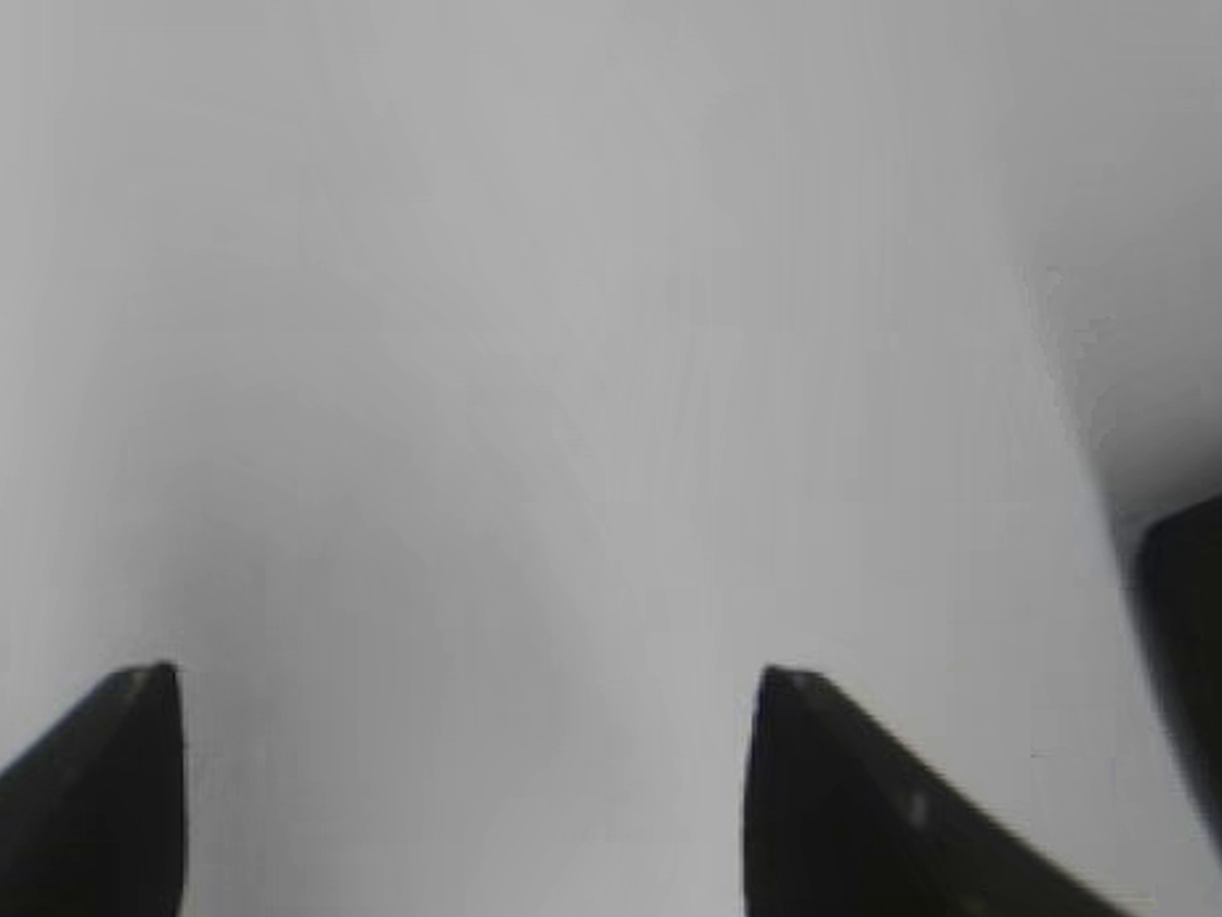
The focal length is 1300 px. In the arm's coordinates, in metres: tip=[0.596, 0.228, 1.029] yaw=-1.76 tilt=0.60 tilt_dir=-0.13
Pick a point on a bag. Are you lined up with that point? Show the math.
Bag: pixel (1212, 623)
Where the gripper would land if it went straight down: (487, 755)
Offset right in the image ≈ 0.161 m
Offset up in the image ≈ 0.031 m
Image right, in the arm's axes = (cos(yaw), sin(yaw)) = (cos(-1.76), sin(-1.76)) = (-0.188, -0.982)
Image up, in the arm's axes = (-sin(yaw), cos(yaw)) = (0.982, -0.188)
Move = offset right × image right + offset up × image up = 0.161 × (-0.188, -0.982) + 0.031 × (0.982, -0.188) = (0.000, -0.164) m
Goal = tip + move = (0.596, 0.228) + (0.000, -0.164) = (0.596, 0.064) m
Length of the move = √(0.000² + (-0.164)²) = 0.164 m
Lined up (within 0.02 m)? 0.164 ≥ 0.02, so no
